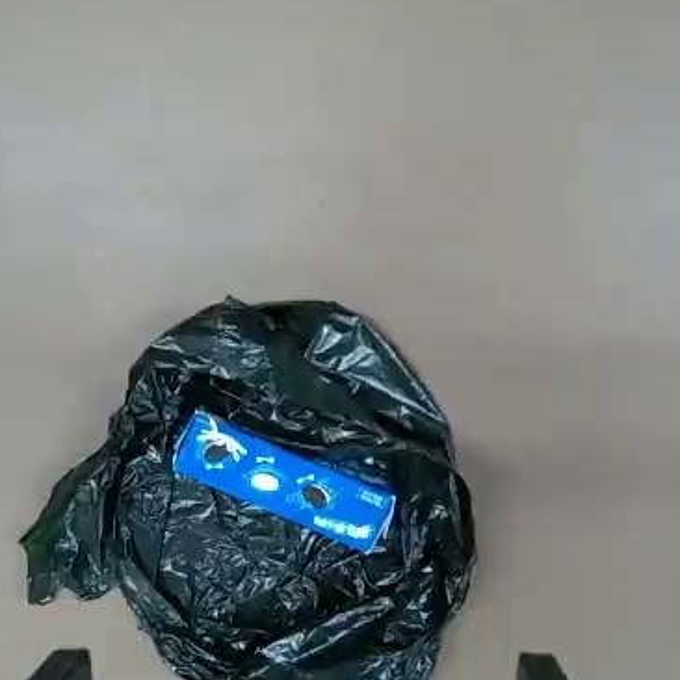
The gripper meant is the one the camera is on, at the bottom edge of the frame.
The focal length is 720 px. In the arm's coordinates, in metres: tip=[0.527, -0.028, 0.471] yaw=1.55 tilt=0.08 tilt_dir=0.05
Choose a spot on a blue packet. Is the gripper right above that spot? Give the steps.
Blue packet: pixel (283, 483)
Where the gripper would land: (341, 391)
Gap right in the picture ≈ -0.047 m
Gap up in the picture ≈ -0.079 m
Picture right, in the arm's axes = (cos(yaw), sin(yaw)) = (cos(1.55), sin(1.55)) = (0.021, 1.000)
Picture up, in the arm's axes = (-sin(yaw), cos(yaw)) = (-1.000, 0.021)
Move = gap right · picture right + gap up · picture up = -0.047 · (0.021, 1.000) + (-0.079) · (-1.000, 0.021) = (0.078, -0.049) m
Target = tip + move = (0.527, -0.028) + (0.078, -0.049) = (0.605, -0.077) m
Distance to move = √(0.078² + (-0.049)²) = 0.092 m
Lined up (within 0.02 m)? 0.092 ≥ 0.02, so no
